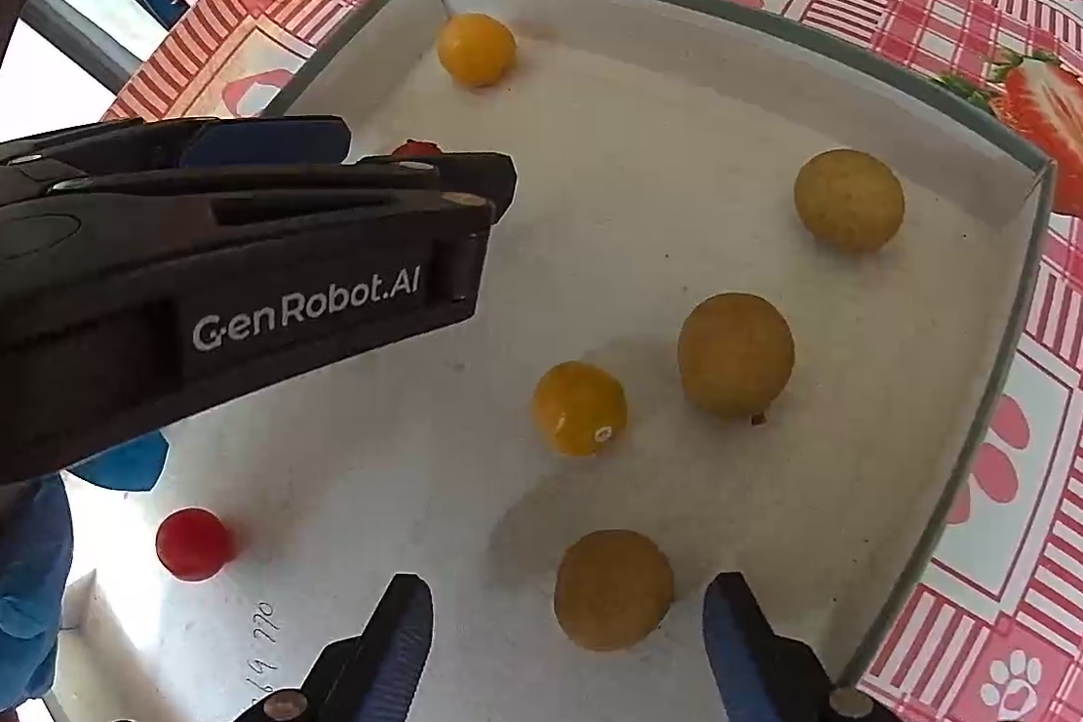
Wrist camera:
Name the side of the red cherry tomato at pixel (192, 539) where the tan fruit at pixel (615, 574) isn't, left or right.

Left.

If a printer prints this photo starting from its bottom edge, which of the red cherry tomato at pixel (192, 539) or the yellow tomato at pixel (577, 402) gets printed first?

The red cherry tomato.

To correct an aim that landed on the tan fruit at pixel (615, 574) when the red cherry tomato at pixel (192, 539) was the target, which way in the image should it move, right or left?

Left.

